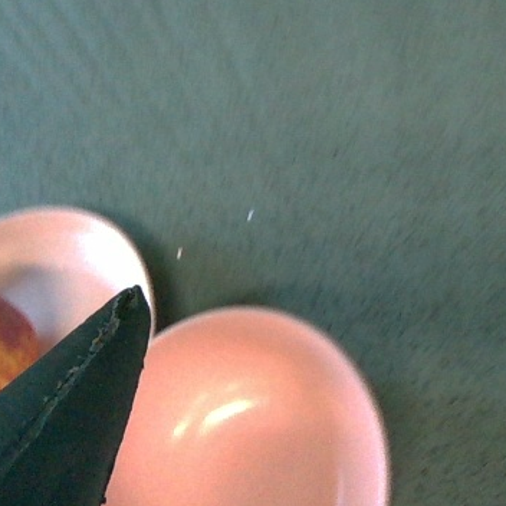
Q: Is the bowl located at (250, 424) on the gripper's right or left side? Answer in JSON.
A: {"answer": "left"}
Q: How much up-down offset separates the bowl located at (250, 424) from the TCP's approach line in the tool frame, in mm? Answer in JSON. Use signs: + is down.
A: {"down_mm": 182}
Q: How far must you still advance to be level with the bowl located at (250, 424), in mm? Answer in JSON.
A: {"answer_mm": 107}
